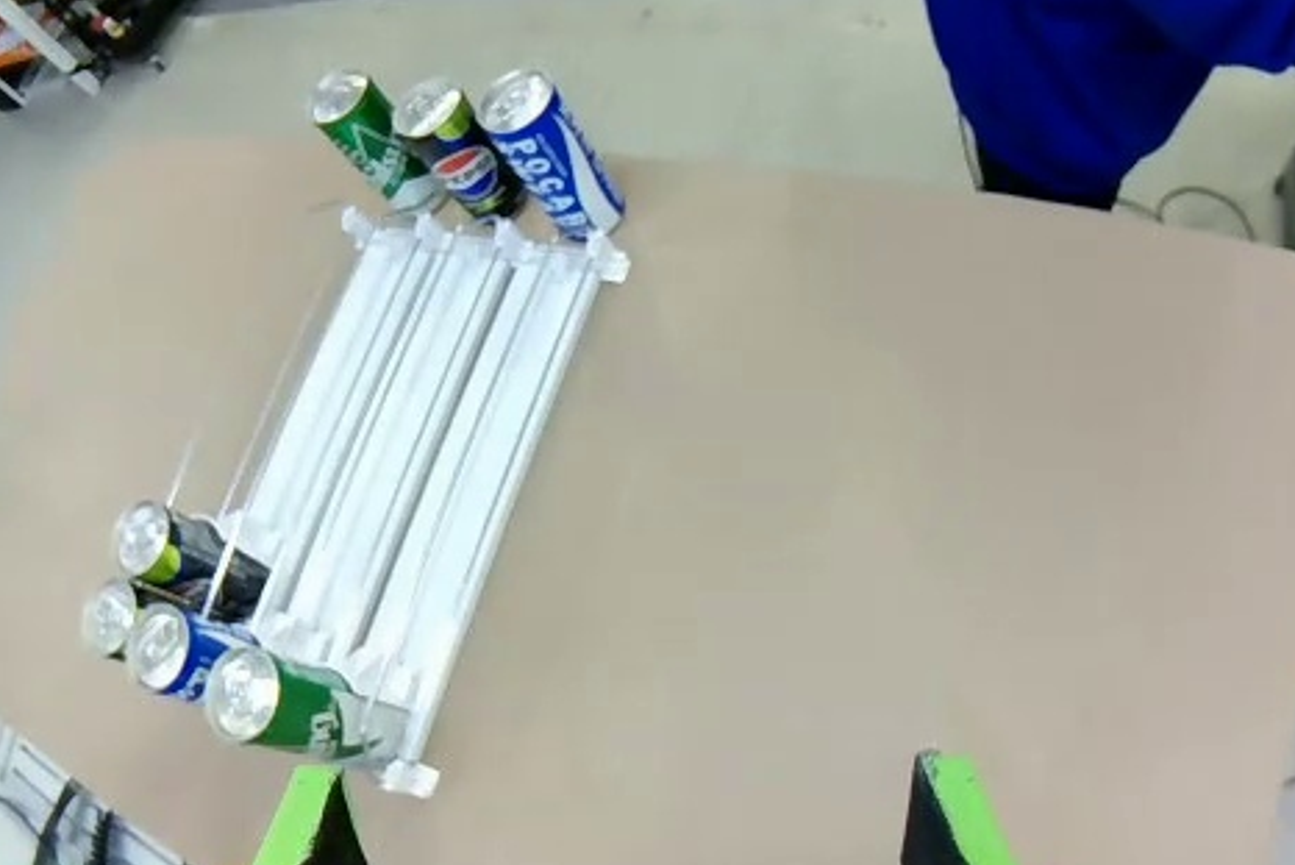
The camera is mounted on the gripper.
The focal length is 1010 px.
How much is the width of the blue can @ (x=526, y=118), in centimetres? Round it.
5 cm.
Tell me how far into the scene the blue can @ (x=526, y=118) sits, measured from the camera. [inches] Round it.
23 in.
